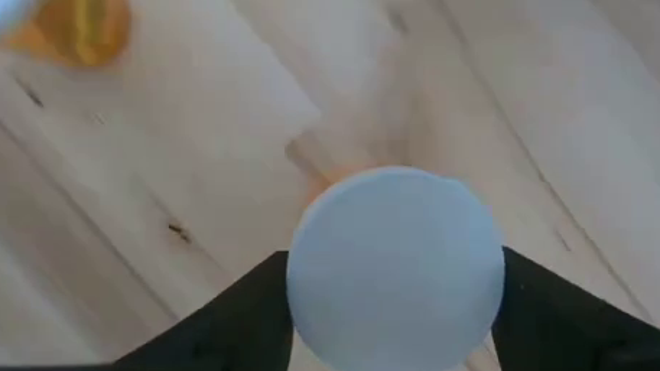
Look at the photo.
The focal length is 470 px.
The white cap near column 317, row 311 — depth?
Depth: 0.090m.

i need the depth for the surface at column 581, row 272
Close to 0.188m.

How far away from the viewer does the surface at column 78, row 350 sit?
I'd estimate 0.184m.

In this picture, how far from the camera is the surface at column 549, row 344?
The depth is 0.073m.

